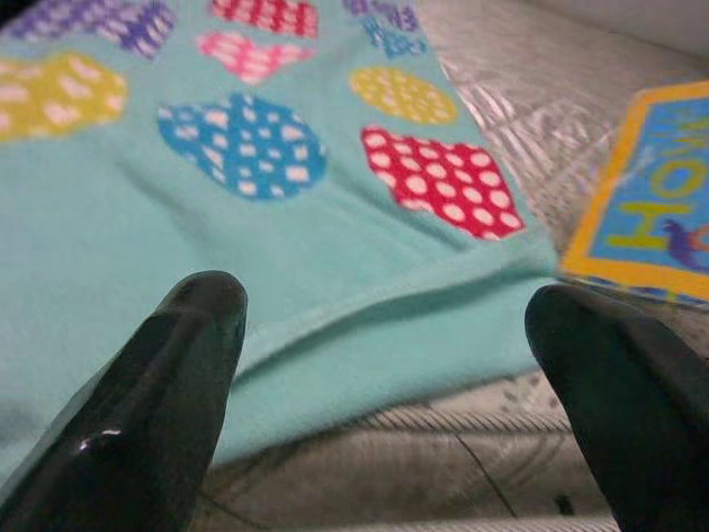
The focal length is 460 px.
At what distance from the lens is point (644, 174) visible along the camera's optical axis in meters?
0.36

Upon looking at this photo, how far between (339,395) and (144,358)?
16.2 centimetres

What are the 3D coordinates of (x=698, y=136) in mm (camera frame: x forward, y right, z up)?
(354, 271, 102)

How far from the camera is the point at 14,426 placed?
17.7cm

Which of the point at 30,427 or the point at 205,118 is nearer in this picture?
the point at 30,427

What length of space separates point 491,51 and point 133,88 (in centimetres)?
69.7

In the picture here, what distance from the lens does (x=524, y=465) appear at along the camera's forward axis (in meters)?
0.25

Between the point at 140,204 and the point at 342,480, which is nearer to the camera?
the point at 342,480

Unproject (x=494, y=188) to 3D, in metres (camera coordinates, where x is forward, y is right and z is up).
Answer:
(0.437, 0.135, 0.075)

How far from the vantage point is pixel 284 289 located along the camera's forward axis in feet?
0.85

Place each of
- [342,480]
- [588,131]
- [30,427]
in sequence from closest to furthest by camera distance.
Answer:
[30,427], [342,480], [588,131]

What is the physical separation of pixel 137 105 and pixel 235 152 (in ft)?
0.28

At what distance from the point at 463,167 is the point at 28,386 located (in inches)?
15.39

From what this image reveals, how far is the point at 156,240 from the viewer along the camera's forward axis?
26.2 cm

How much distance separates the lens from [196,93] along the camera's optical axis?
39.6 centimetres

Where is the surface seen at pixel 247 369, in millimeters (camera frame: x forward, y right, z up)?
(214, -50, -49)

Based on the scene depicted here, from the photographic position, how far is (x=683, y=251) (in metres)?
0.30

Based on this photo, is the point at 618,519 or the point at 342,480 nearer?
the point at 618,519

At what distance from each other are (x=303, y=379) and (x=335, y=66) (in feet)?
1.43

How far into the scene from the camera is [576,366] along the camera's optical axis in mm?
84

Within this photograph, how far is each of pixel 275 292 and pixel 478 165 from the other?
0.952 ft

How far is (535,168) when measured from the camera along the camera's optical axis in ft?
1.70

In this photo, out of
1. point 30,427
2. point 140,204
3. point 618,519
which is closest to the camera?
point 618,519
